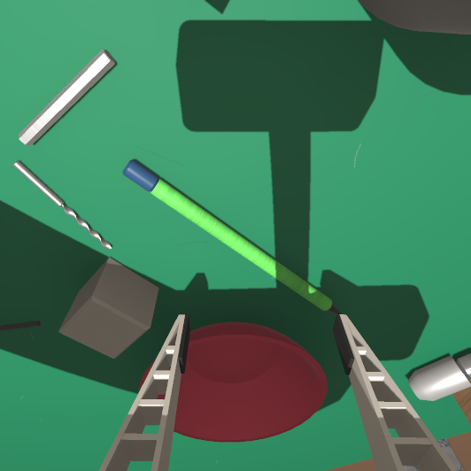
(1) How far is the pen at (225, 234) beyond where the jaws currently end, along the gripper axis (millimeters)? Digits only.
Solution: 36
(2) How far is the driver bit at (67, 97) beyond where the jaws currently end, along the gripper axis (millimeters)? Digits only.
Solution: 37
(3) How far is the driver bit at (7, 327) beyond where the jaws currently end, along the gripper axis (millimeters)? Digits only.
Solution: 34
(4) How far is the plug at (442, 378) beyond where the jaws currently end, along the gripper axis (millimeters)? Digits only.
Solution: 32
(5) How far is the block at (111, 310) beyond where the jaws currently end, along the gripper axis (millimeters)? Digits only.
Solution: 9
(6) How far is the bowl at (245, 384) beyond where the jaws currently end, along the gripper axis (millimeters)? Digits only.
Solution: 37
